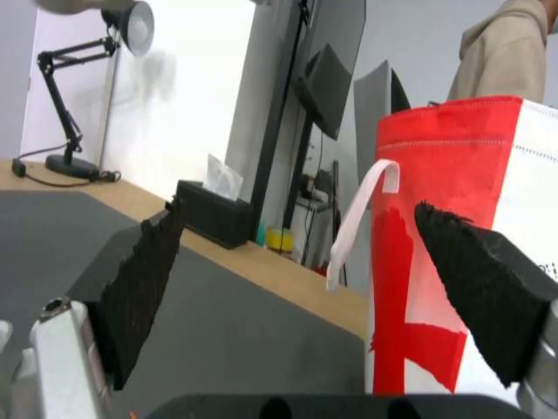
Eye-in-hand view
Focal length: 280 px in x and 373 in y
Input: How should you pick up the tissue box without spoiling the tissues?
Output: Grip it gently by its sides and keep it upright, without touching the tissue sticking out of the top.
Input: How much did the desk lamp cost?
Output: I can't tell from the photo.
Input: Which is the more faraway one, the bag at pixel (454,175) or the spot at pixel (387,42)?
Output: spot at pixel (387,42)
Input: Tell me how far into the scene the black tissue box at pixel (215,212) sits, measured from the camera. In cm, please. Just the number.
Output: 79
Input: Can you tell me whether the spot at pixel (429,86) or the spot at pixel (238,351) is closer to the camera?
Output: spot at pixel (238,351)
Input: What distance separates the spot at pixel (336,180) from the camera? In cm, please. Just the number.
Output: 278
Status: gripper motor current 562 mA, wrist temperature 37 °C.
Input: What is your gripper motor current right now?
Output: 562 mA
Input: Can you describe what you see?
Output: A red and white bag stands close to my gripper's two dark fingers, with a dark mat, a black tissue box, a desk lamp and monitors on a wooden desk behind, and part of a person at the top right.
